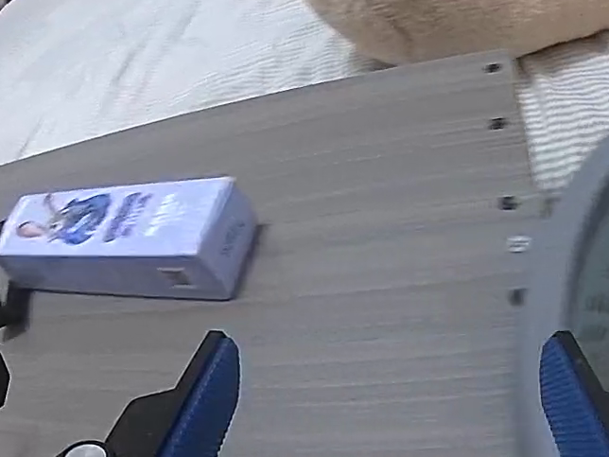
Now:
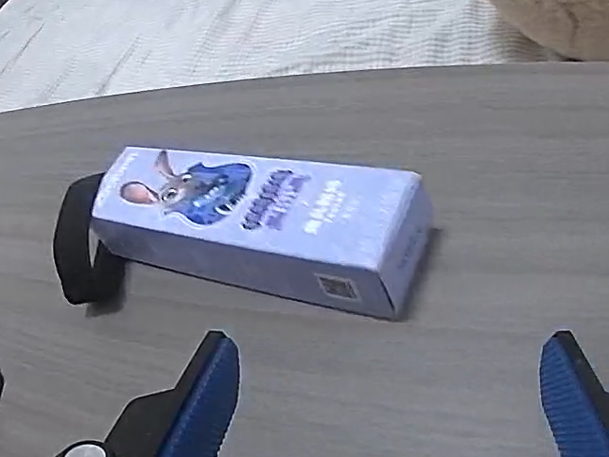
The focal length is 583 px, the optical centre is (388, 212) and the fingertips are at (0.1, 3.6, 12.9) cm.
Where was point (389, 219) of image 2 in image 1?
[206, 214]
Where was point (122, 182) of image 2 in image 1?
[18, 223]
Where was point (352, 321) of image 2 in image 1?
[197, 307]
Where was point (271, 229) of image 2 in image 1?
[123, 239]
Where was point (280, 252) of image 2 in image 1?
[128, 254]
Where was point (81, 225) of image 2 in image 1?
out of view
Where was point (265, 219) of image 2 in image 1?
[119, 232]
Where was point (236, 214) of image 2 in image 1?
[99, 232]
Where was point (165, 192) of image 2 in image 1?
[50, 225]
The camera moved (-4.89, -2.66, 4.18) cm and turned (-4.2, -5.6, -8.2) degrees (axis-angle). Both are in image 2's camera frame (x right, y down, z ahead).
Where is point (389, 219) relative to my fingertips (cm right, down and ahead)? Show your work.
Match in image 1: (206, 214)
Lens distortion: small
Corrected for the turn = (206, 214) rotated by (4.2, 5.6, 8.2) degrees = (271, 150)
Disparity in x = 271 - 389 = -118 px
Pixels from centre = 271 - 388 = -117 px
Depth = (focal length * move right - pixels from centre * move ahead) / disparity = (583 * (-4.89) - (-117) * 4.18) / (-118) = (-2850.87 - (-489.06)) / (-118) = -2361.81 / (-118) = 20.0 cm
Right of the camera = (x - centre x) * depth / focal length = (389 - 388) * 20.0 / 583 = 0.0 cm
Down from the camera = (y - centre y) * depth / focal length = (219 - 212) * 20.0 / 583 = 0.2 cm
Offset = (right, down, depth) - fingertips = (0.0, 0.2, 20.0) - (0.1, 3.6, 12.9) = (-0.1, -3.4, 7.1) cm
Would the fingertips close on that exact spot? no
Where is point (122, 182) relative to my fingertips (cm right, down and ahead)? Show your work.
Match in image 1: (18, 223)
Lens distortion: too large to triangulate
Depth by eye ~ 24.2 cm
Right of the camera ~ -12.0 cm
Down from the camera ~ -1.3 cm
Offset = (right, down, depth) - fingertips = (-12.0, -1.3, 24.2) - (0.1, 3.6, 12.9) = (-12.1, -4.9, 11.3) cm
Would the fingertips close on that exact spot? no
